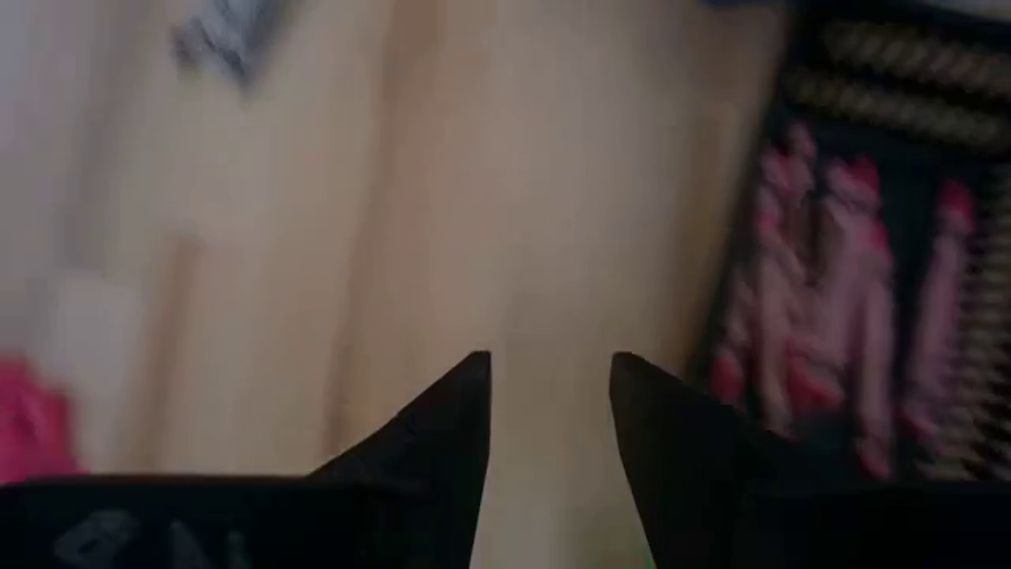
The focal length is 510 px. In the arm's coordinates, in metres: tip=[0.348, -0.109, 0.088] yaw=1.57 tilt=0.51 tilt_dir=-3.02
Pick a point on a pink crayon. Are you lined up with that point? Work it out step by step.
Pink crayon: pixel (939, 294)
Going straight down, the gripper lands at: (553, 374)
Error right in the image ~ 0.140 m
Error up in the image ~ 0.027 m
Image right, in the arm's axes = (cos(yaw), sin(yaw)) = (cos(1.57), sin(1.57)) = (0.001, 1.000)
Image up, in the arm's axes = (-sin(yaw), cos(yaw)) = (-1.000, 0.001)
Move = error right * image right + error up * image up = 0.140 * (0.001, 1.000) + 0.027 * (-1.000, 0.001) = (-0.027, 0.140) m
Target = tip + move = (0.348, -0.109) + (-0.027, 0.140) = (0.321, 0.031) m
Distance to move = sqrt((-0.027)**2 + 0.140**2) = 0.143 m
Lined up (within 0.02 m)? 0.143 >= 0.02, so no
